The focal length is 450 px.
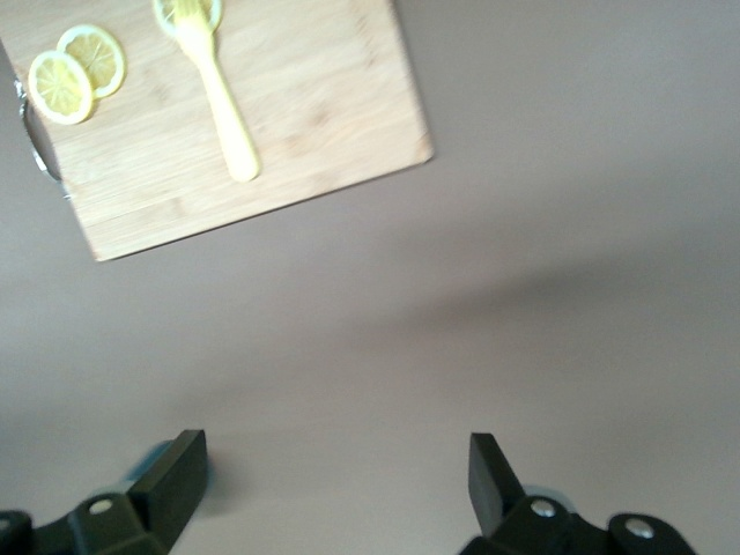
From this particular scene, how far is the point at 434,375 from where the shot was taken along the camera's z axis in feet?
1.453

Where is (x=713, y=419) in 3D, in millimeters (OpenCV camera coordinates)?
(334, 137, 434)

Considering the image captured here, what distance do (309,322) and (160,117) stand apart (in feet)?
0.749

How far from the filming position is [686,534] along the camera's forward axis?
1.515 feet

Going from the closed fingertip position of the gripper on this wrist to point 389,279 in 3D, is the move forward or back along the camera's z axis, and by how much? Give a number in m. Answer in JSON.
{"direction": "forward", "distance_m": 0.261}

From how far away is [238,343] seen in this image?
44.8 cm

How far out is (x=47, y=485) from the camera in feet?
1.630

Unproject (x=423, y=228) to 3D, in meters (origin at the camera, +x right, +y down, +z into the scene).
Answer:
(0.047, -0.047, 0.413)

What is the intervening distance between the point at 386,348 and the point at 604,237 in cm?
22.6

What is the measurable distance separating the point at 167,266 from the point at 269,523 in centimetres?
30.0

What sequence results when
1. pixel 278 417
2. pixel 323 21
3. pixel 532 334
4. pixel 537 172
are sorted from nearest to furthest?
pixel 323 21, pixel 537 172, pixel 532 334, pixel 278 417

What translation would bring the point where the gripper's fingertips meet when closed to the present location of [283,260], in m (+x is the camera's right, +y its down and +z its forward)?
(-0.074, -0.078, 0.264)

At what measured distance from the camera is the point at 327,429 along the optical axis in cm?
46.2

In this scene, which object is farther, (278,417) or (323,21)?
(278,417)

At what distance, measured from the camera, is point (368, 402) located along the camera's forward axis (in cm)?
45.3

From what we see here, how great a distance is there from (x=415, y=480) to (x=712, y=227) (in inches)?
14.69

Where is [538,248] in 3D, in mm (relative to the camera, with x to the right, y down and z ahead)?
(152, -29, 411)

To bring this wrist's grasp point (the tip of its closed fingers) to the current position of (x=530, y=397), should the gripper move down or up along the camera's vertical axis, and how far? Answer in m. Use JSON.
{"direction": "down", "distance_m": 0.057}

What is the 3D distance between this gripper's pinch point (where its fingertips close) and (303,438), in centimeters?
32.6

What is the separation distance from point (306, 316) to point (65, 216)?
0.253m

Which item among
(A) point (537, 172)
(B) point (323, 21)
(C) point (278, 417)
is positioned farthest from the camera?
(C) point (278, 417)

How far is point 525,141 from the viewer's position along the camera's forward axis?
392 mm

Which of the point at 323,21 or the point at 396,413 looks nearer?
the point at 323,21

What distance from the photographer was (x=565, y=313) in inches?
16.60

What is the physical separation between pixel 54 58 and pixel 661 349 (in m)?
0.604

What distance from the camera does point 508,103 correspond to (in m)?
0.386

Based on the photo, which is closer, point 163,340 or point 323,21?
point 323,21
